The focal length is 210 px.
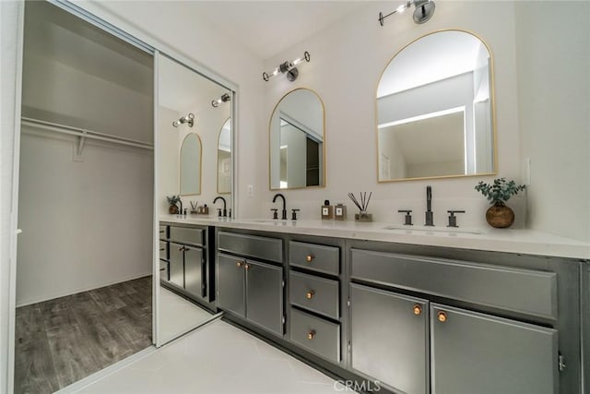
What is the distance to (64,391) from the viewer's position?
3.86 feet

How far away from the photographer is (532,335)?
0.75 metres

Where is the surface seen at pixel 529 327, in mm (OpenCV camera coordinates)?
(865, 479, 759)

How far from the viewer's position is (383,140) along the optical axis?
1.70 metres

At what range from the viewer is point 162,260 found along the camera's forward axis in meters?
1.66

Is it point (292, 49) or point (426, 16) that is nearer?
point (426, 16)

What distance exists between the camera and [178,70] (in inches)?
70.6

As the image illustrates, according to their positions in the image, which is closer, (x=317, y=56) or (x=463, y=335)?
(x=463, y=335)

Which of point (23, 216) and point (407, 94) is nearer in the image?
point (407, 94)

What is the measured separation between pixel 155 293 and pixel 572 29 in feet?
8.89

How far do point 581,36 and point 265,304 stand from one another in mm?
2048

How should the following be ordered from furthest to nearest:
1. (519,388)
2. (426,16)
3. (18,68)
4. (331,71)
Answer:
(331,71), (426,16), (18,68), (519,388)

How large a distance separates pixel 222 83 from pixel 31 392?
2584 millimetres

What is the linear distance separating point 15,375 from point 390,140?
2.97 m

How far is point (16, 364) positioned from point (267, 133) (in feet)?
8.68

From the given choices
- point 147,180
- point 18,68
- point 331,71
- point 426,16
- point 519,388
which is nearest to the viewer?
point 519,388

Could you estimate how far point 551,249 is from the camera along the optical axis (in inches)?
27.9

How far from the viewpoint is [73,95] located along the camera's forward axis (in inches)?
95.1

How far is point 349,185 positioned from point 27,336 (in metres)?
2.90

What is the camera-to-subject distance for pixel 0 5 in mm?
1003

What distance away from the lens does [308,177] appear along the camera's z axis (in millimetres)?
2102

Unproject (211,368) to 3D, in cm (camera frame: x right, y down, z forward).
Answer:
(-54, 112, 134)

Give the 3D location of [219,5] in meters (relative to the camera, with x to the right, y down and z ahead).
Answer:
(-0.65, -1.66, 1.79)
